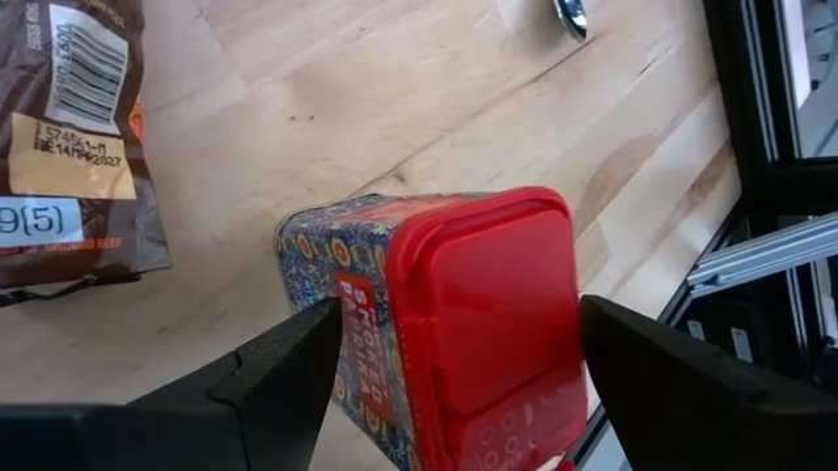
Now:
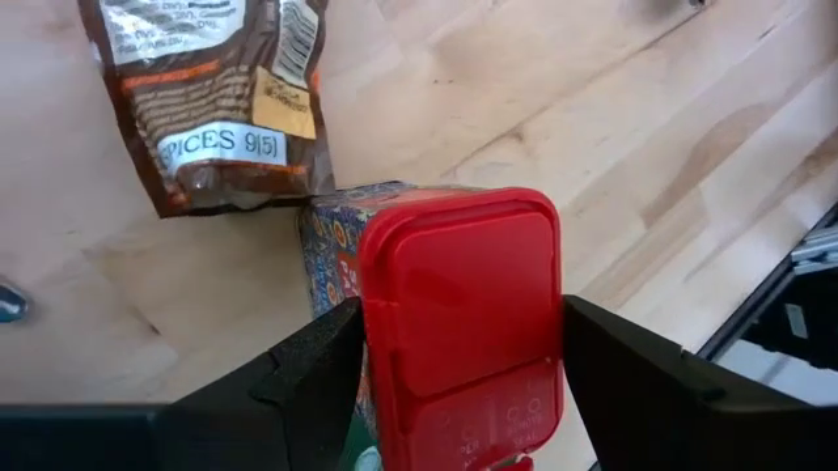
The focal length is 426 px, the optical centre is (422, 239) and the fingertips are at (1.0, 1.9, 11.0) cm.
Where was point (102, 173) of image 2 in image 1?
out of view
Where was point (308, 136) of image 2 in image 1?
[123, 196]
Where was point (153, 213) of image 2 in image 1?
out of view
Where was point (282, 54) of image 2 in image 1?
[64, 93]
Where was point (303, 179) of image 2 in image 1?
[118, 254]
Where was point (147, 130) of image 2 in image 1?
out of view
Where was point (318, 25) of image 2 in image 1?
[129, 53]
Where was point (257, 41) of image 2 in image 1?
[9, 78]
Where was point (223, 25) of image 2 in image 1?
out of view
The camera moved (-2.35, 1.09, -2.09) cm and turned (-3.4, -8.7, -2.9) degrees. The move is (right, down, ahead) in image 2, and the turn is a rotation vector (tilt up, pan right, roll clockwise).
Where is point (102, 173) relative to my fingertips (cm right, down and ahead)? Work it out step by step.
In image 1: out of view, so can't triangulate
Depth by eye ≈ 12.3 cm
Right of the camera ≈ -9.4 cm
Down from the camera ≈ -1.9 cm
Offset = (right, down, depth) − fingertips = (-9.4, -1.9, 12.3) − (1.0, 1.9, 11.0) = (-10.4, -3.8, 1.3) cm
Between the fingers? no
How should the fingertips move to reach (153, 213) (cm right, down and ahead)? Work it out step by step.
In image 1: out of view, so can't triangulate
Depth by eye ≈ 13.0 cm
Right of the camera = (x − centre x) × depth / focal length = (153 − 422) × 13.0 / 426 = -8.2 cm
Down from the camera = (y − centre y) × depth / focal length = (213 − 239) × 13.0 / 426 = -0.8 cm
Offset = (right, down, depth) − fingertips = (-8.2, -0.8, 13.0) − (1.0, 1.9, 11.0) = (-9.2, -2.7, 2.0) cm
Between the fingers? no
